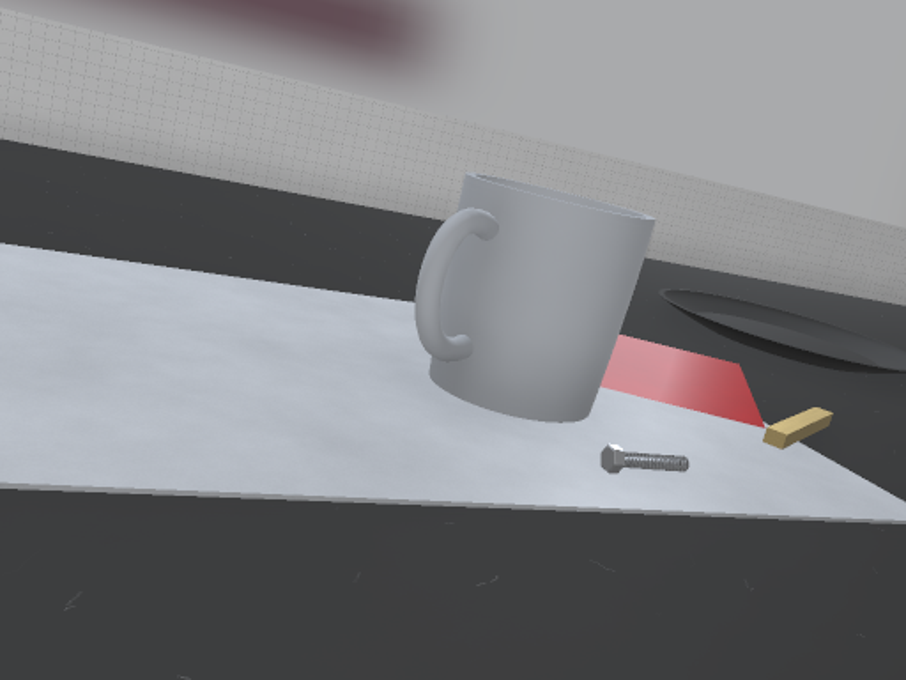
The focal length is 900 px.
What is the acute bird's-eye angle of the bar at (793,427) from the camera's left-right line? 53 deg
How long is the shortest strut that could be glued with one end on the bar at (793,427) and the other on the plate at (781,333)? 151 millimetres
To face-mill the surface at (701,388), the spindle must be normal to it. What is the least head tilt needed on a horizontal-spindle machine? 81 deg
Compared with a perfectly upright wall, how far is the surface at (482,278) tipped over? 3 deg
